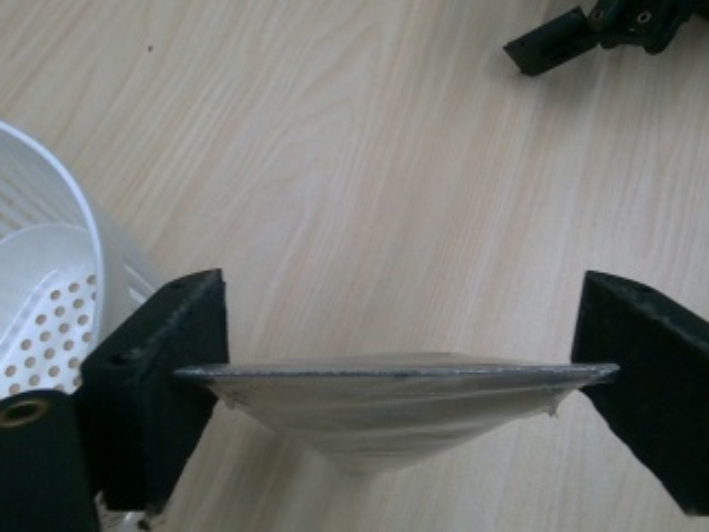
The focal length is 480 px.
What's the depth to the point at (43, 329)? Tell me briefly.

Depth: 212 mm.

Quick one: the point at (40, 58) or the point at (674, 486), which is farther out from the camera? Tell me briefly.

It's the point at (40, 58).

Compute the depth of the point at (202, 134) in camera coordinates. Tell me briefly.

252 mm or so.

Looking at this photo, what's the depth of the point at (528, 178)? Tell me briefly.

Roughly 243 mm.

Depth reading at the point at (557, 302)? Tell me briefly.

The point at (557, 302) sits about 220 mm away.

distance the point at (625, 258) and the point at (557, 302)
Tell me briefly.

Best guess: 42 mm.

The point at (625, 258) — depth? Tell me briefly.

Depth: 227 mm.

